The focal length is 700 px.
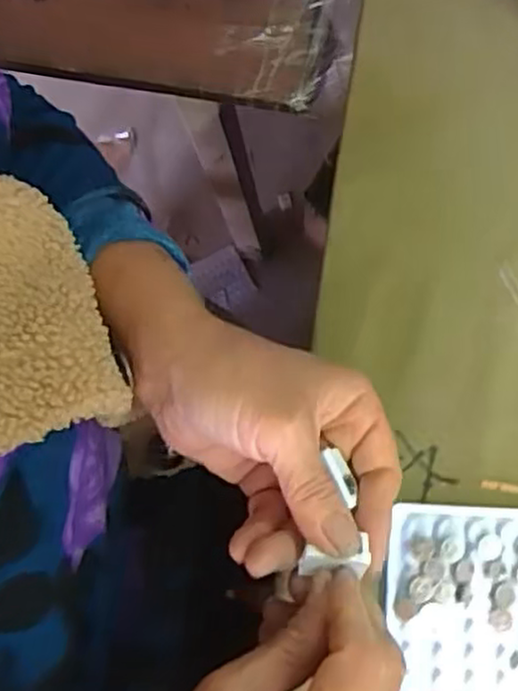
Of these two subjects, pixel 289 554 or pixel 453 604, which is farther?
pixel 453 604

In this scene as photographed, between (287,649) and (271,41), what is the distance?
0.360 metres

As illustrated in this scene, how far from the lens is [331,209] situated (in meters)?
0.397

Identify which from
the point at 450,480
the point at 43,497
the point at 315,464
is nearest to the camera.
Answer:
the point at 315,464

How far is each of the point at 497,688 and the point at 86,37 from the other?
45.2cm

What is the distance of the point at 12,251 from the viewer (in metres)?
0.314

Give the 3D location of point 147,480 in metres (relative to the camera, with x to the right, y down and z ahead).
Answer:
(-0.067, 0.082, 0.471)

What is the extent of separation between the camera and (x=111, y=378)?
0.310m

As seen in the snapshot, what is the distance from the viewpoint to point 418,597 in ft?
1.167

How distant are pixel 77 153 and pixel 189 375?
0.543 ft

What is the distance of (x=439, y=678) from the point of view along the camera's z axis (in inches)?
14.09

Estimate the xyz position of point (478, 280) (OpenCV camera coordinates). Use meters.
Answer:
(0.122, -0.036, 0.379)

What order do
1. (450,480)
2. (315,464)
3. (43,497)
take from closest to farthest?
(315,464), (43,497), (450,480)

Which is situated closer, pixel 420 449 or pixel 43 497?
pixel 43 497

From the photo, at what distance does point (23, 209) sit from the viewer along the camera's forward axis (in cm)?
30.7

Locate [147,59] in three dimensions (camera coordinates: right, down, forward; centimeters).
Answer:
(-7.3, -19.0, 46.3)

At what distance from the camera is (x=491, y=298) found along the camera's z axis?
0.378 meters

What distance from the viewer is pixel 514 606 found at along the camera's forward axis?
352 mm

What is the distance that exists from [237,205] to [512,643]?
605 millimetres

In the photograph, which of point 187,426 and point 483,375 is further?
point 483,375

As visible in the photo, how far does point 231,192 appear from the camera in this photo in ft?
2.694

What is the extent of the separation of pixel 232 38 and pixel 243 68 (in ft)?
0.073

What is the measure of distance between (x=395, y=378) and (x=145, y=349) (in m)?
0.137
